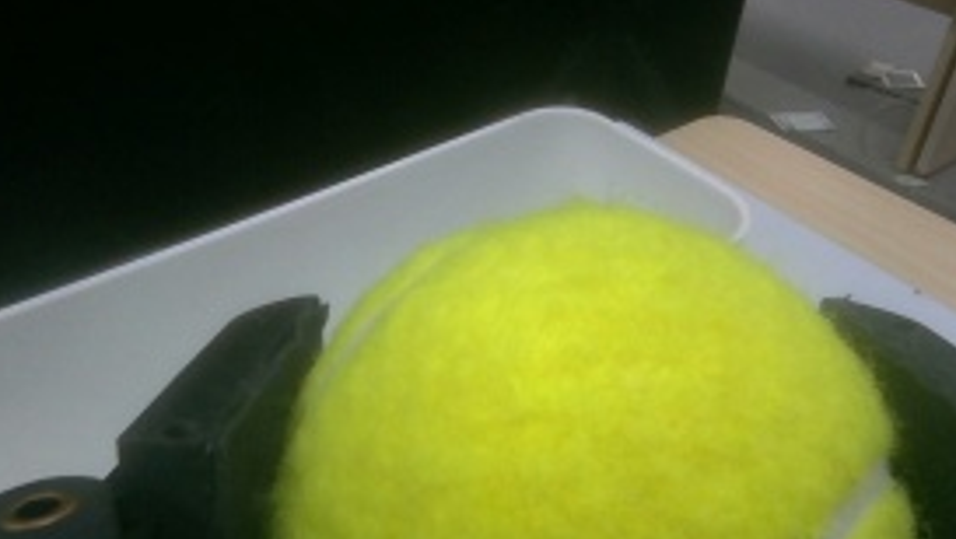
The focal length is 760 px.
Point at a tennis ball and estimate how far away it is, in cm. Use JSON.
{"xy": [597, 519], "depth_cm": 6.0}
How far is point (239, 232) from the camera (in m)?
0.23
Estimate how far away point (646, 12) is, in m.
1.31
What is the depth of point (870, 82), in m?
1.95
